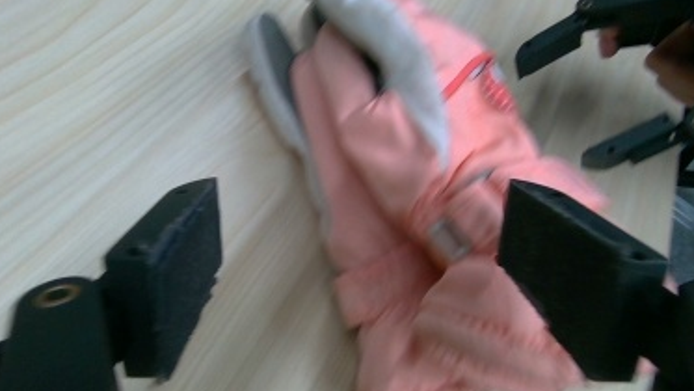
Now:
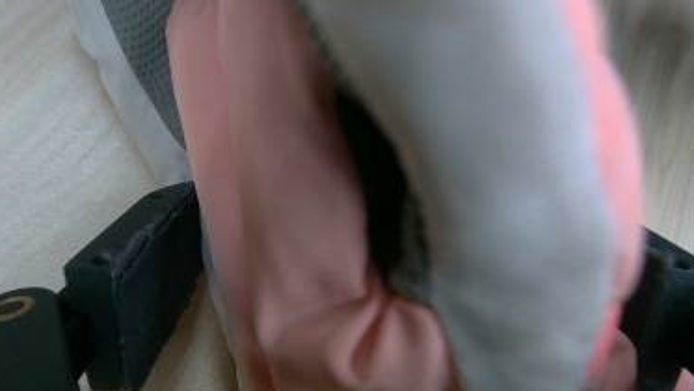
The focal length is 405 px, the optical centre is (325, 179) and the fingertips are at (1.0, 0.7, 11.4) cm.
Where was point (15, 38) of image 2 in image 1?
[219, 77]
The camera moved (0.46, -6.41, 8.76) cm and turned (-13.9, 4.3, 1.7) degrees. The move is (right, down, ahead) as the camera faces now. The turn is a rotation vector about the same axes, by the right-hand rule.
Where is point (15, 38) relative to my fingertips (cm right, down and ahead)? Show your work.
Match in image 1: (219, 77)
Lens distortion: small
Without the rotation = (219, 77) rotated by (13.9, -4.3, -1.7) degrees = (168, -37)
Disparity in x = 168 - 15 = 153 px
Pixels from centre = 168 - 325 = -157 px
Depth = (focal length · move right - pixels from centre · move ahead) / disparity = (405 · 0.46 - (-157) · 8.76) / 153 = (186.3 - (-1375.32)) / 153 = 1561.62 / 153 = 10.2 cm
Right of the camera = (x - centre x) · depth / focal length = (15 - 325) · 10.2 / 405 = -7.8 cm
Down from the camera = (y - centre y) · depth / focal length = (38 - 179) · 10.2 / 405 = -3.6 cm
Offset = (right, down, depth) - fingertips = (-7.8, -3.6, 10.2) - (1.0, 0.7, 11.4) = (-8.8, -4.3, -1.2) cm
Would closing now pinch that exact spot? no
